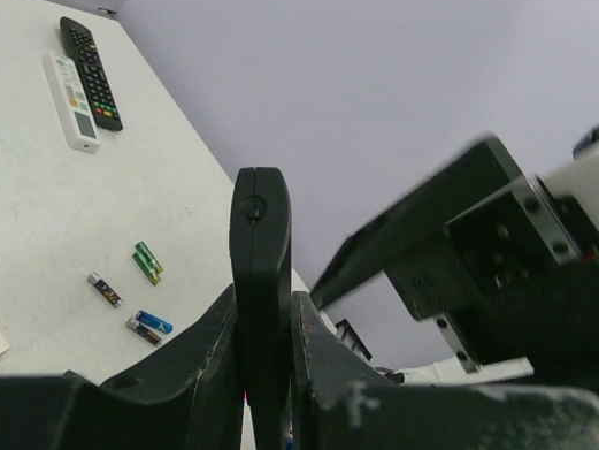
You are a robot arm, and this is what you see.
between the point at <171, 372> and the point at <136, 342> which is further from camera
Answer:
The point at <136, 342>
i need the depth for the point at <47, 181>
Roughly is fine.
Answer:
~19 in
I need to know: is the point at <557, 9> over 15 in from the camera?
Answer:
Yes
What depth would a depth sensor at the camera report for the point at <483, 76>? Roughly is fine.
Answer:
~28 in
How far from the camera would you say the point at <297, 109> is? Roughly is fine.
Answer:
~32 in
